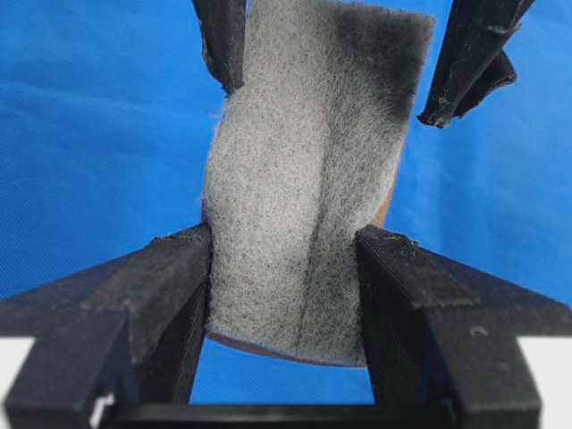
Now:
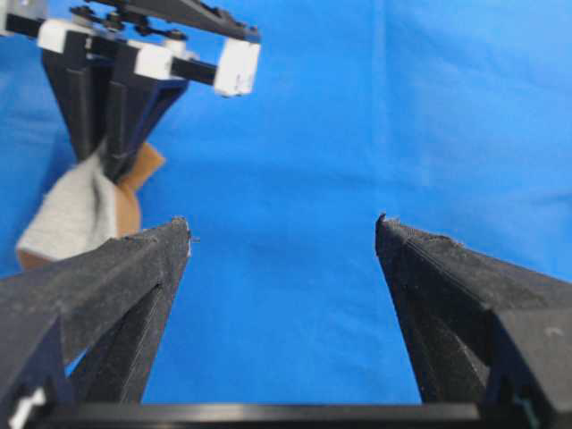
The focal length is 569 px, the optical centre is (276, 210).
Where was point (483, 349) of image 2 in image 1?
on the gripper
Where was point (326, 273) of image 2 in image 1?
hidden
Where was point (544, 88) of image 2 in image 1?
out of view
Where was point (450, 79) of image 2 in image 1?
[529, 36]
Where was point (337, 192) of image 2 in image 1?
hidden
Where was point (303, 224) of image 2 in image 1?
hidden
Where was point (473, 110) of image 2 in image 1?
[553, 84]
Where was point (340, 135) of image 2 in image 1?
hidden
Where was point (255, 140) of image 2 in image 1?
hidden
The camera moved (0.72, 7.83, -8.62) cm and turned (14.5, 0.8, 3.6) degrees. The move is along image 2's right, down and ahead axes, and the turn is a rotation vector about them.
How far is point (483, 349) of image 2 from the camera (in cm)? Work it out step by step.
Same point in image 1: it moves with the camera, so can't triangulate
Depth ≈ 9.6 cm
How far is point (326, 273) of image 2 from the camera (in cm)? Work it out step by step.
Same point in image 1: hidden, so can't triangulate
Depth ≈ 34.7 cm
